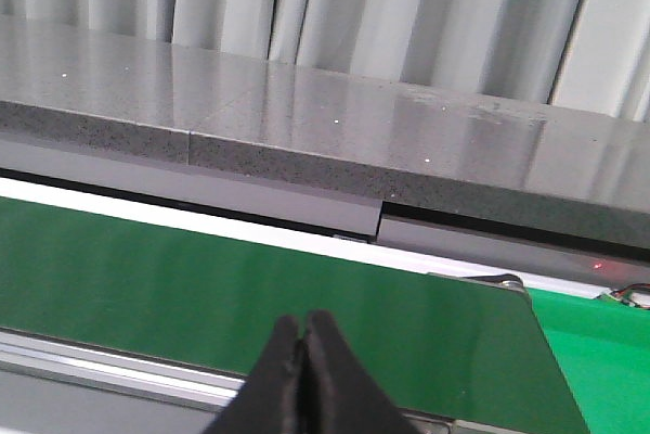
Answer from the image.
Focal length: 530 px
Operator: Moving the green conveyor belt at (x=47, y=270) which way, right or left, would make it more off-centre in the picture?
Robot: left
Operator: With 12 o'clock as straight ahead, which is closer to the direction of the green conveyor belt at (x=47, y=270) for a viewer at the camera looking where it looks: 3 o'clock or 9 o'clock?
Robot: 9 o'clock
